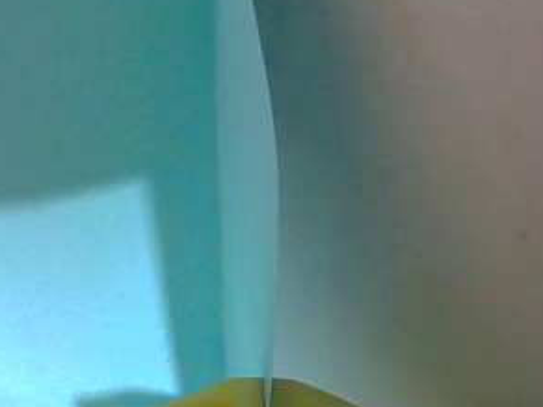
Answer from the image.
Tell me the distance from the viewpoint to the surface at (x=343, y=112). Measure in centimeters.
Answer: Around 8.8 centimeters.
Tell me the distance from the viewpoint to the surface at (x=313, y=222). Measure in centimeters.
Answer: Around 9.8 centimeters.
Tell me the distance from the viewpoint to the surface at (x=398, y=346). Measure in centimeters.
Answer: Around 9.4 centimeters.
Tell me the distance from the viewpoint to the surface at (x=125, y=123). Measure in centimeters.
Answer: Around 9.8 centimeters.
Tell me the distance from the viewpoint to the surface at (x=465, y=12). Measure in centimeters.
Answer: Around 7.1 centimeters.
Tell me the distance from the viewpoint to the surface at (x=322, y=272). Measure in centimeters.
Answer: Around 10.0 centimeters.
